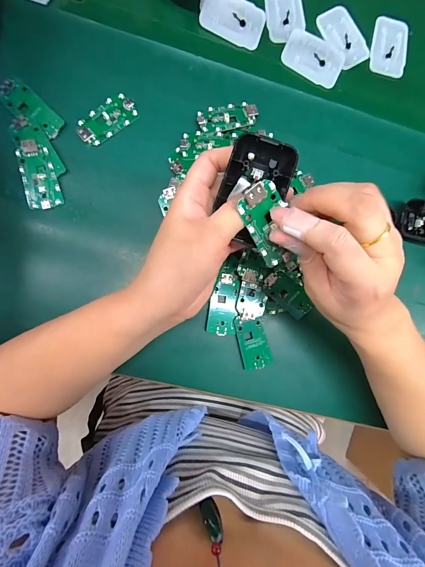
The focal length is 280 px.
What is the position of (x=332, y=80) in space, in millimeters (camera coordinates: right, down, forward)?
(139, -236, 328)

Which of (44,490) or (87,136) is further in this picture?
(87,136)

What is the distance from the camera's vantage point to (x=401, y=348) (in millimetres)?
223

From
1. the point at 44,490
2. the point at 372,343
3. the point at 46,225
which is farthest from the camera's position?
the point at 46,225

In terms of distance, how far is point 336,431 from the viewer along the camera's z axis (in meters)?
1.155

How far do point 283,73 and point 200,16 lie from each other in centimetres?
10.9

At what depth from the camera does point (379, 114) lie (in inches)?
13.46

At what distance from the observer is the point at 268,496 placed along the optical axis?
21.6cm

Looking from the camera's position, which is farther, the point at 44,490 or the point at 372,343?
the point at 372,343

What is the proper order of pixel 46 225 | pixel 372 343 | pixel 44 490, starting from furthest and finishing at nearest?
1. pixel 46 225
2. pixel 372 343
3. pixel 44 490

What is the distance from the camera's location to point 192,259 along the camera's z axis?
0.548ft

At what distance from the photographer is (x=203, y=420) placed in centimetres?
26.8

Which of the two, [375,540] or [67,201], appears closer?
[375,540]

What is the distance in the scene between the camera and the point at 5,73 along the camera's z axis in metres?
0.276

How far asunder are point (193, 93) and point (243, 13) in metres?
0.113

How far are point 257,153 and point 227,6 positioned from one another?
242 mm

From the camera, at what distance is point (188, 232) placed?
171mm

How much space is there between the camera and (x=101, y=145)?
291mm

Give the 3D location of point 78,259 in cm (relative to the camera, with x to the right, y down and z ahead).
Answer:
(-13.8, -2.4, 29.2)

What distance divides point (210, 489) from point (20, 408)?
149 millimetres

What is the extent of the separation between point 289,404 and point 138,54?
0.409 metres

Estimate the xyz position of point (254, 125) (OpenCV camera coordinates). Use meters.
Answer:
(0.045, -0.169, 0.303)
